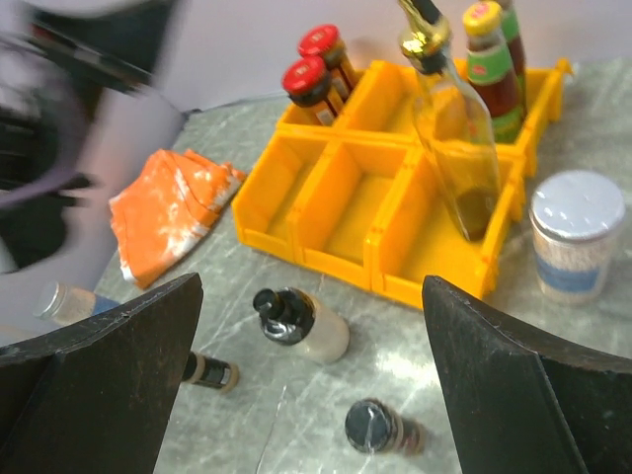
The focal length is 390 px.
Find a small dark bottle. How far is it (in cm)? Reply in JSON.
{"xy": [376, 430], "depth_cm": 30.9}
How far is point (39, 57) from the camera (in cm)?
32.1
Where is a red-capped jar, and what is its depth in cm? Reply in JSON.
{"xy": [306, 81], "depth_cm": 52.3}
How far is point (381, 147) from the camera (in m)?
0.493
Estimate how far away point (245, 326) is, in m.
0.552
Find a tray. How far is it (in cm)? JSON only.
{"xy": [339, 199], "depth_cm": 55.0}
